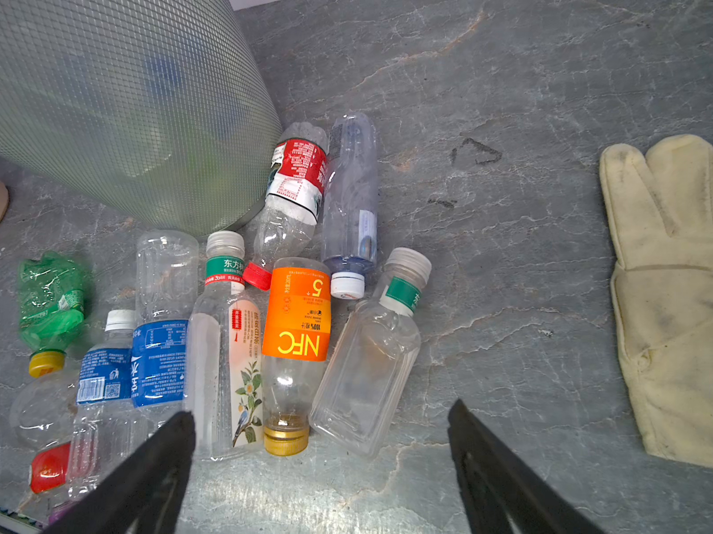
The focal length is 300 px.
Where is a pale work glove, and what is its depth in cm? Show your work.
Location: (677, 287)
Opposite edges: (671, 136), (671, 459)
Size in pixels = 459 - 136 = 323 px
Physical size ≈ 24.8 cm
Distance = focal length × physical size / size in pixels = 300 × 24.8 / 323 = 23.0 cm
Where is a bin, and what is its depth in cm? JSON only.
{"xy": [112, 116], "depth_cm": 20.2}
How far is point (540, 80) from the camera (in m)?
0.328
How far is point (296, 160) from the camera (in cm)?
30.9
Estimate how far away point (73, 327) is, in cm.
37.5
